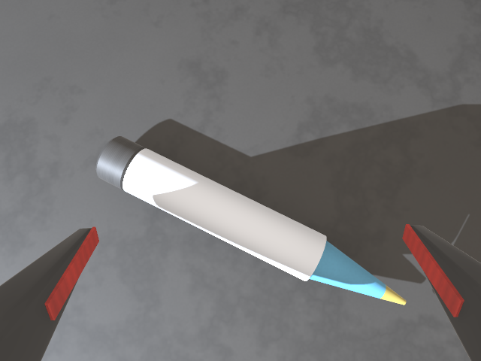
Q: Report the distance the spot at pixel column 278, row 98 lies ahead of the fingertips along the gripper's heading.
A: That'd be 5.3 centimeters.
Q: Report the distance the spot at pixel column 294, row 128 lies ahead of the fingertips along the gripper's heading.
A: That'd be 4.6 centimeters.
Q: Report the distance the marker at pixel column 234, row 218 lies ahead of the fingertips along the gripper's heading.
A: That'd be 1.1 centimeters.
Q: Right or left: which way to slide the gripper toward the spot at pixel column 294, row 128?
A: Hmm, right.
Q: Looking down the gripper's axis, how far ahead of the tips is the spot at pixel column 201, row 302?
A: The spot at pixel column 201, row 302 is 0.6 centimeters ahead.
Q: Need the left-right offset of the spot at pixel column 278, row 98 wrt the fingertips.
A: 1.2 centimeters right, approximately.
